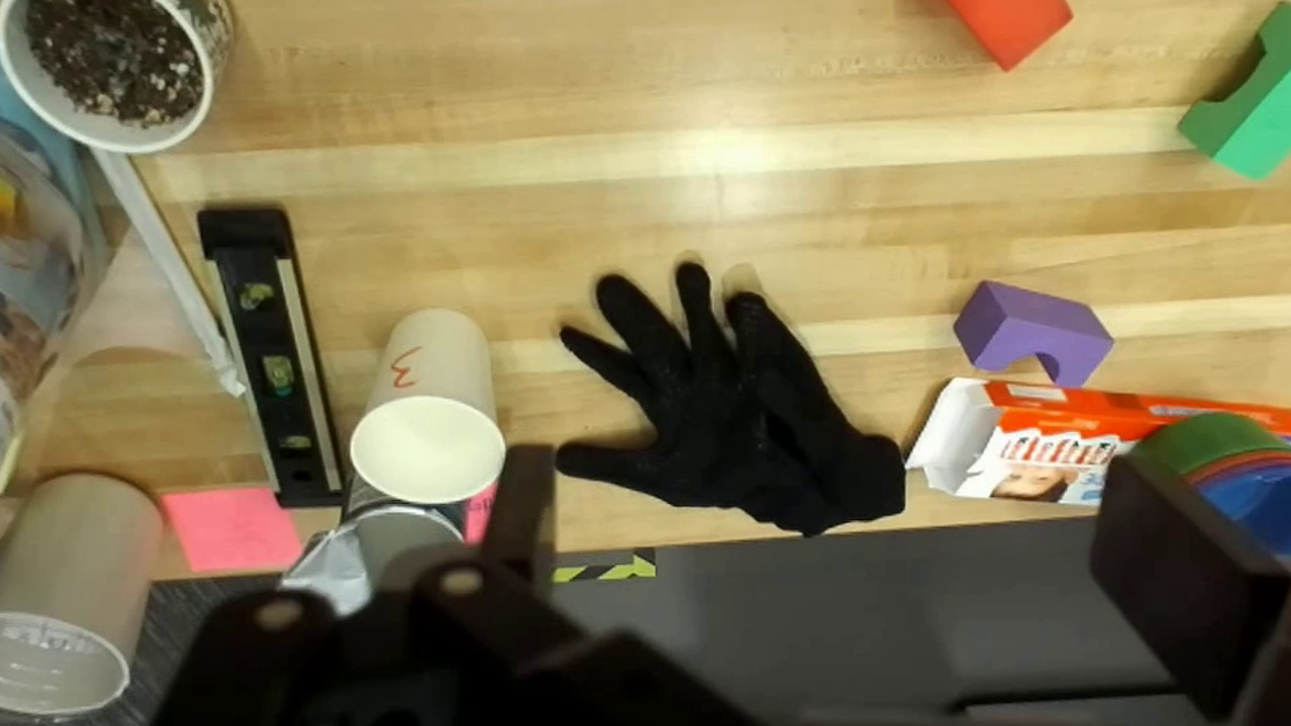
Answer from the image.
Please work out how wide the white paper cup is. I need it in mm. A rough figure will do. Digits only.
69
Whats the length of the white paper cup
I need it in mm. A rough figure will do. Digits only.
107
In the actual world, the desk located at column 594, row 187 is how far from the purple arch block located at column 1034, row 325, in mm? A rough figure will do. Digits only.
263
